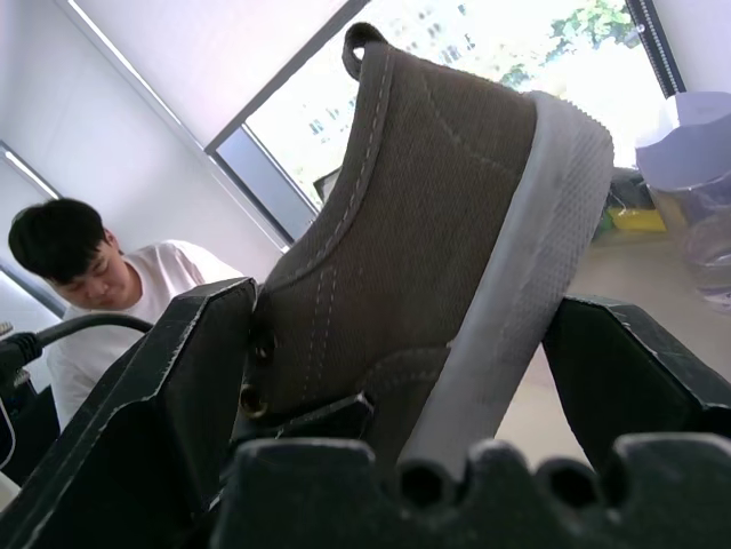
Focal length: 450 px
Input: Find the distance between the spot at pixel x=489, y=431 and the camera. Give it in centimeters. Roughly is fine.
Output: 9 cm
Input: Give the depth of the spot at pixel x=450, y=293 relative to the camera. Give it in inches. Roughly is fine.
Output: 4 in
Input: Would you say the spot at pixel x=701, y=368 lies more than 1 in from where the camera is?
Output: yes
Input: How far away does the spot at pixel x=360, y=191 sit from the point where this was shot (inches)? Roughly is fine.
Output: 4 in
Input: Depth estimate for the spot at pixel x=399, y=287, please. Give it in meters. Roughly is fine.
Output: 0.09 m
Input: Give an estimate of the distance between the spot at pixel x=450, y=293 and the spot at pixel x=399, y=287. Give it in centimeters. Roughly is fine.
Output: 1 cm
